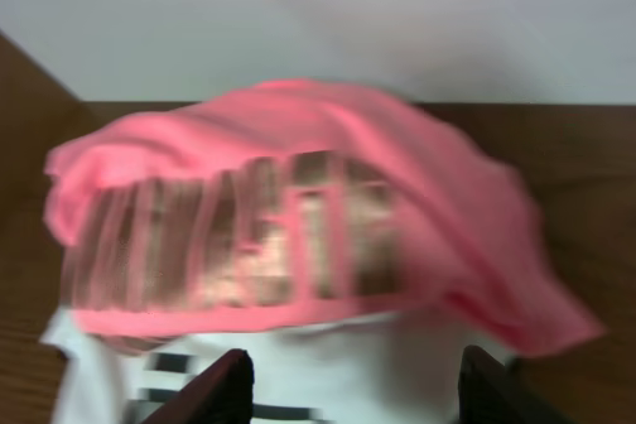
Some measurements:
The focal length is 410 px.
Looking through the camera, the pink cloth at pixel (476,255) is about 19.1 cm away.
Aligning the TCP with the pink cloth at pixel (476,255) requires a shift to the right.
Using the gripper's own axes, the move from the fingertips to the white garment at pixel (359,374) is 0.6 cm to the right, 7.4 cm down and 6.9 cm forward.
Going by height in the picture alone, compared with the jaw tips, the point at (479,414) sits lower.
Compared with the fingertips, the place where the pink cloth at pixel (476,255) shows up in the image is higher.
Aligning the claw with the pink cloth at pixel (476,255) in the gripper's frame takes 6.1 cm to the right and 2.6 cm down.
